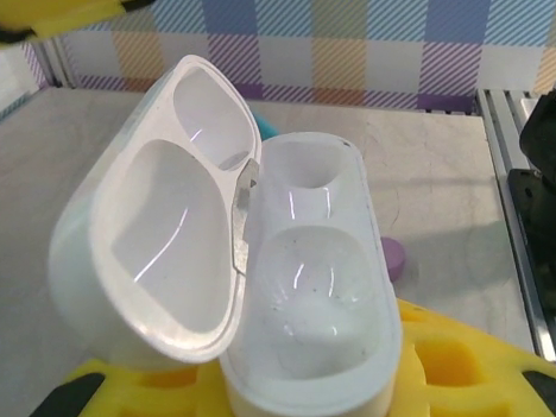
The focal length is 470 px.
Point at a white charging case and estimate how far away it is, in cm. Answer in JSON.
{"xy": [194, 254], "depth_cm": 5.9}
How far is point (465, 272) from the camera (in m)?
0.443
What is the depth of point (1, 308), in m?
0.424
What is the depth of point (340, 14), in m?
0.715
